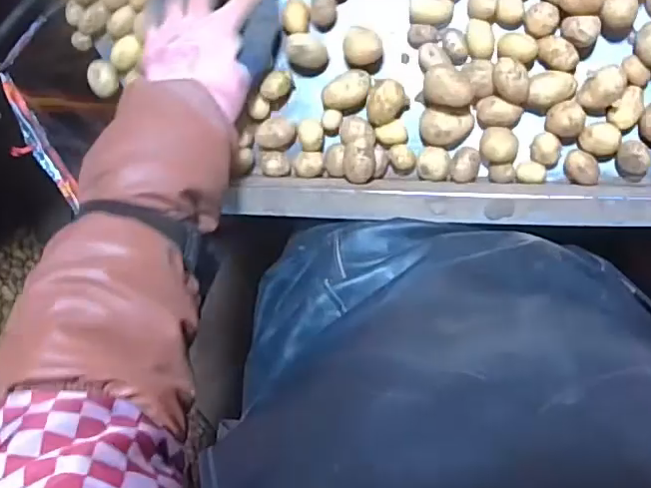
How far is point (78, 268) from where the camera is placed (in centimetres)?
36.3

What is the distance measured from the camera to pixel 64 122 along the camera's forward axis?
2.509 feet

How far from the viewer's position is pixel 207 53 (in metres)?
0.488

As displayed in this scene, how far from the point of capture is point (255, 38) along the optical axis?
0.501 m

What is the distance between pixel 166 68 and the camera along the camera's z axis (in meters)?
0.495

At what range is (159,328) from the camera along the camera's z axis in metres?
0.367

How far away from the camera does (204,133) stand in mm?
440

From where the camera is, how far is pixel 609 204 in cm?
46.8

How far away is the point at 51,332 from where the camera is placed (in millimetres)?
320
